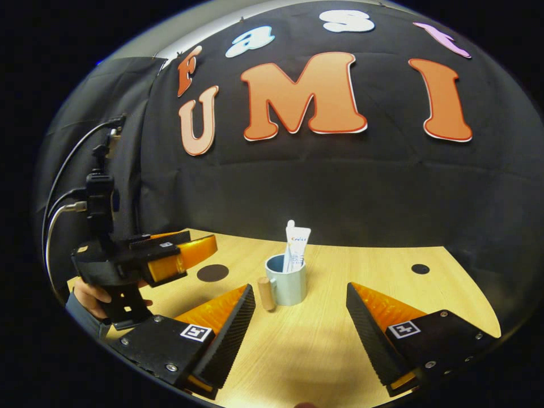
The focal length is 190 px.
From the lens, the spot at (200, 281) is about 0.42 m away.
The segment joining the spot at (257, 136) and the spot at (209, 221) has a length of 0.50 m.
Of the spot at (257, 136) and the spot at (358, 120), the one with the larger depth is the spot at (257, 136).
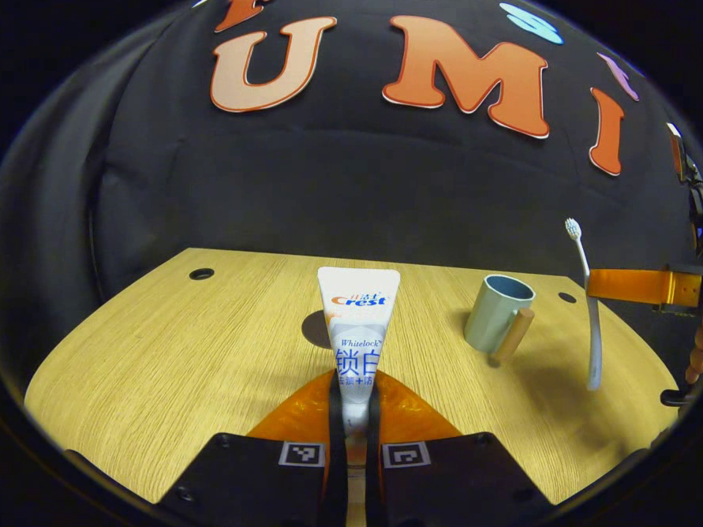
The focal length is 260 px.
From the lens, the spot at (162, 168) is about 0.49 m away.
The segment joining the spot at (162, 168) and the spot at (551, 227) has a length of 1.13 m.
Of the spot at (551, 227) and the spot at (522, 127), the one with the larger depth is the spot at (551, 227).
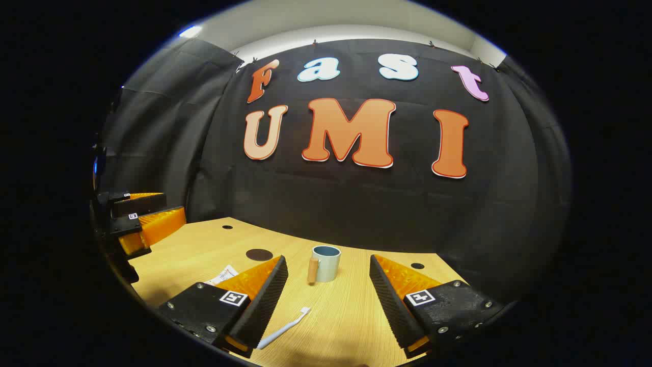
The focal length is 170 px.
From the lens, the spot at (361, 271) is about 0.44 m away.
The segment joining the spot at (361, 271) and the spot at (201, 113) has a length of 1.26 m.
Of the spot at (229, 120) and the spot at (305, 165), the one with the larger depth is the spot at (229, 120).
